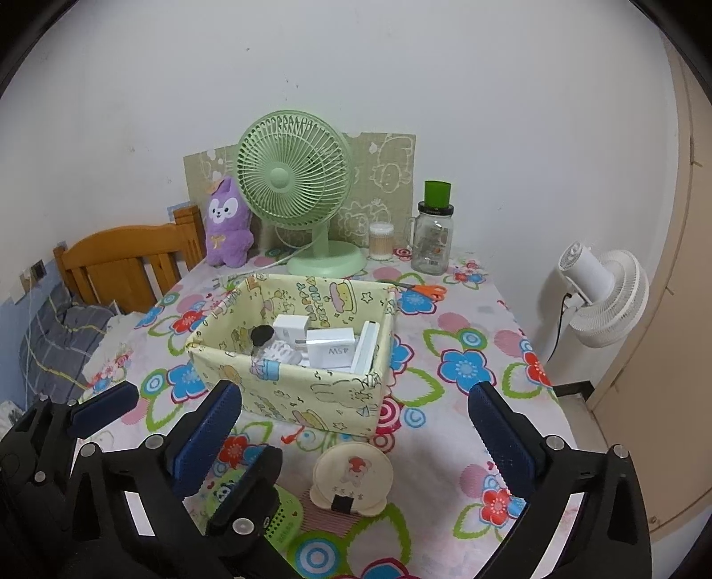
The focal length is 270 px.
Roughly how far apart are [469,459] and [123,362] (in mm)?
518

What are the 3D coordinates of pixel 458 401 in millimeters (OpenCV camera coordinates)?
(121, 112, 289)

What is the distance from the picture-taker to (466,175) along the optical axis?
1.835 ft

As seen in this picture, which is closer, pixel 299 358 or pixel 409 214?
pixel 299 358

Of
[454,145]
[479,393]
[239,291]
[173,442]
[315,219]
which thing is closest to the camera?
[173,442]

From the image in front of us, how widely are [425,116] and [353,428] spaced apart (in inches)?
24.21

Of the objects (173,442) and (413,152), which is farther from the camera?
(413,152)

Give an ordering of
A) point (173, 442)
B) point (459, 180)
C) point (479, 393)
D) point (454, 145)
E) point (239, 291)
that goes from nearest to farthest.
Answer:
point (173, 442) < point (479, 393) < point (239, 291) < point (454, 145) < point (459, 180)

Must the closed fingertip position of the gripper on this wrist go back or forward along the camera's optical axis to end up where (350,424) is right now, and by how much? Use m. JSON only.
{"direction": "forward", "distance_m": 0.110}

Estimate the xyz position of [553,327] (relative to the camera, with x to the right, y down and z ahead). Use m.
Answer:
(0.705, 0.078, 0.781)

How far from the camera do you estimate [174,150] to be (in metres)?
0.534

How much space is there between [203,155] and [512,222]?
823mm

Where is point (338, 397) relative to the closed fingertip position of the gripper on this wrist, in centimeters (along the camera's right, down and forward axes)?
(-1.4, 4.0, 9.1)

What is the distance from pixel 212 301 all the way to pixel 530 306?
87.4 cm

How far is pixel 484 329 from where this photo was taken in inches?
15.62

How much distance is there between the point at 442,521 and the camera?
0.176 metres

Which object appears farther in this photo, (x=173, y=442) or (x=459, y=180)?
(x=459, y=180)

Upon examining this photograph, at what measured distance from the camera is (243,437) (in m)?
0.255

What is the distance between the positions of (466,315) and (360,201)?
14.43 inches

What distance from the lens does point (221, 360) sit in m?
0.223

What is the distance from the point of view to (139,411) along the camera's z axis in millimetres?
262

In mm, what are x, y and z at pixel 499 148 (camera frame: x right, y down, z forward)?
(349, -375, 509)

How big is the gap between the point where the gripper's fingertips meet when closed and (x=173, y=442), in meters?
0.087

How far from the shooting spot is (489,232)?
631 millimetres

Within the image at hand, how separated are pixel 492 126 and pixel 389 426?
0.654 metres

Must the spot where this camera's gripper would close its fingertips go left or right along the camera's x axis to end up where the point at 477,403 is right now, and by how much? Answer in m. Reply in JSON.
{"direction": "right", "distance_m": 0.049}

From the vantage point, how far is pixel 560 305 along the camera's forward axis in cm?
73.2
